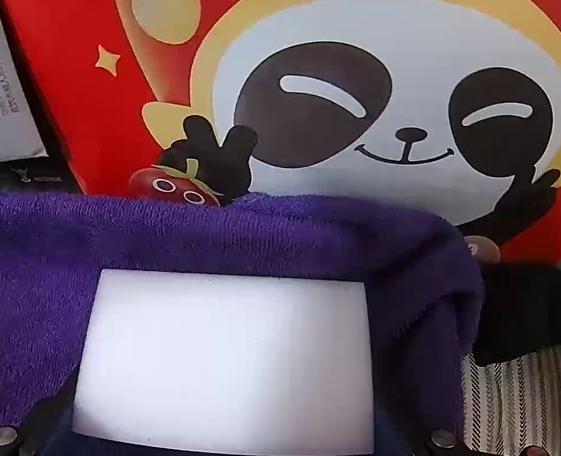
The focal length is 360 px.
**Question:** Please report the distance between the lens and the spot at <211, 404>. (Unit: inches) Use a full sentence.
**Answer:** Measured from the camera, the spot at <211, 404> is 3.2 inches away.

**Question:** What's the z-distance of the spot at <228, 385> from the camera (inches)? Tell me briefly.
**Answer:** The depth of the spot at <228, 385> is 3.3 inches.

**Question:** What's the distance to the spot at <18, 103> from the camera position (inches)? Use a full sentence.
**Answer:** The photo places the spot at <18, 103> at a depth of 3.4 inches.

